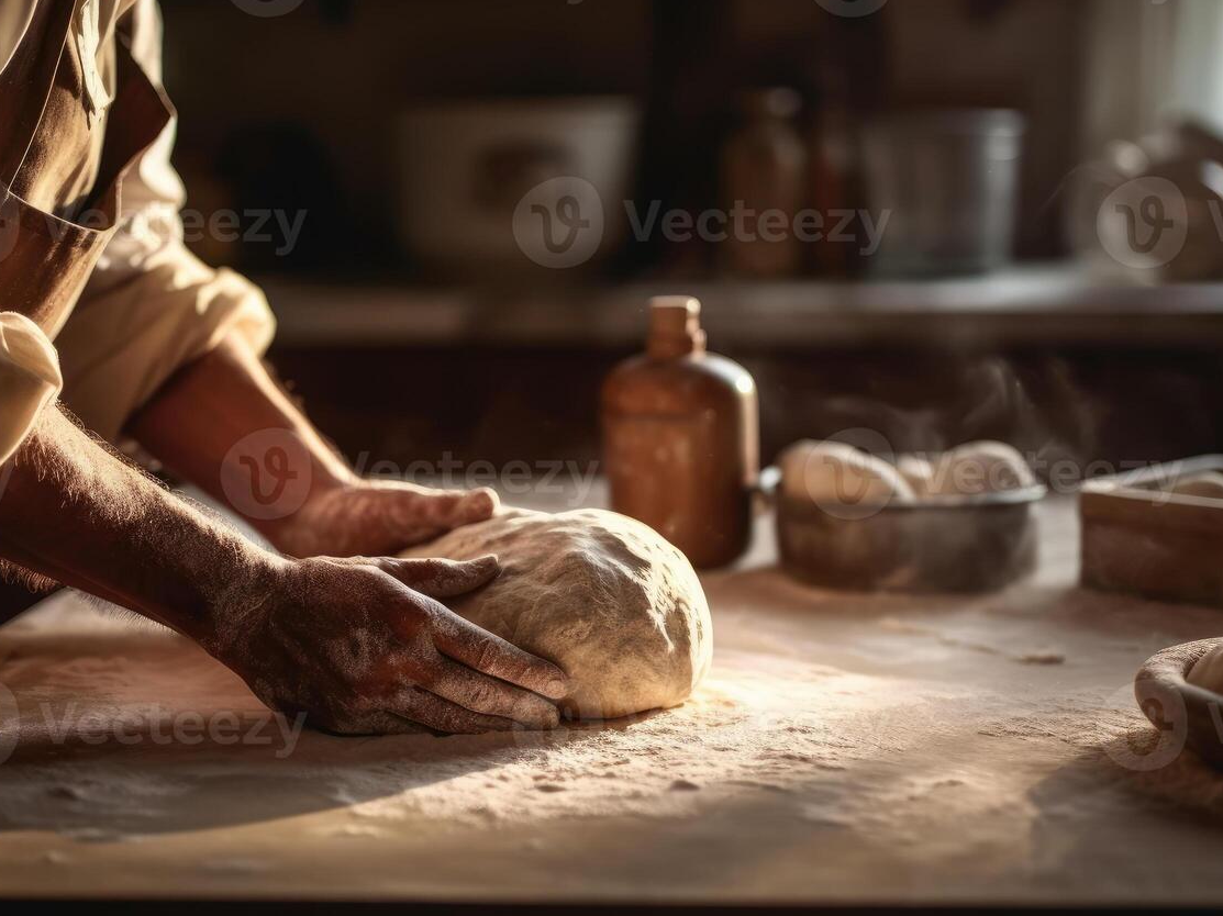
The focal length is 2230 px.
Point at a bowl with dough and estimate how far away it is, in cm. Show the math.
Location: (904, 520)
Opposite edges: (775, 513), (1033, 523)
Size in pixels = sqrt((1033 - 775)^2 + (523 - 513)^2) = 258 px
True size: about 18.1 cm
Depth = focal length * true size / size in pixels = 2230 * 18.1 / 258 = 156.4 cm
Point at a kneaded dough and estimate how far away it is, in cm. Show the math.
Location: (589, 606)
Opposite edges: (451, 533), (705, 671)
Size in pixels = sqrt((705 - 451)^2 + (671 - 533)^2) = 289 px
True size: about 17.2 cm
Depth = focal length * true size / size in pixels = 2230 * 17.2 / 289 = 132.7 cm
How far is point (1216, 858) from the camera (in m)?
1.105
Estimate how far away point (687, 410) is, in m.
1.615
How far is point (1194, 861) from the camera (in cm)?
110.3
